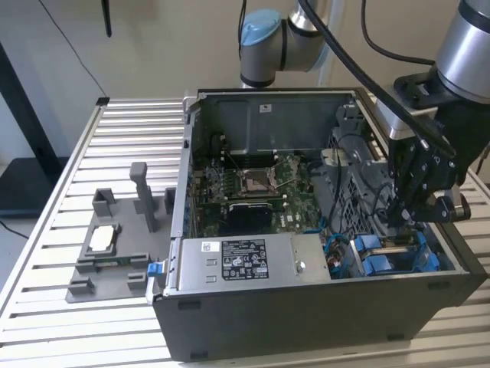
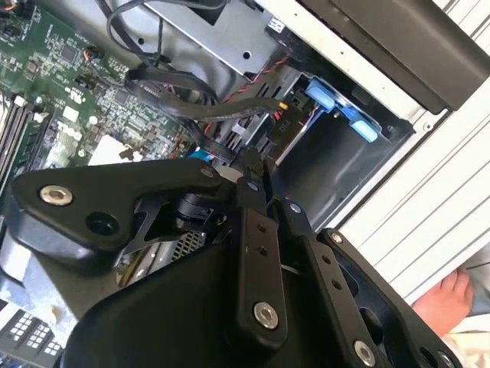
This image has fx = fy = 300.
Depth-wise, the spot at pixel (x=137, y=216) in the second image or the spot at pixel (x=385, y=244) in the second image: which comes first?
The spot at pixel (x=137, y=216) in the second image.
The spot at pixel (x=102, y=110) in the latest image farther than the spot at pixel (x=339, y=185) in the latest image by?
9.4cm.
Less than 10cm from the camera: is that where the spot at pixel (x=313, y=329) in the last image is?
Yes.
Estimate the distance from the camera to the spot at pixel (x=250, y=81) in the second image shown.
22.0cm.
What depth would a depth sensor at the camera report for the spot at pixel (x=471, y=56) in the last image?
14.5cm.
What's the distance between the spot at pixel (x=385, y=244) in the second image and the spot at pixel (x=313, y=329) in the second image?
36.5cm.
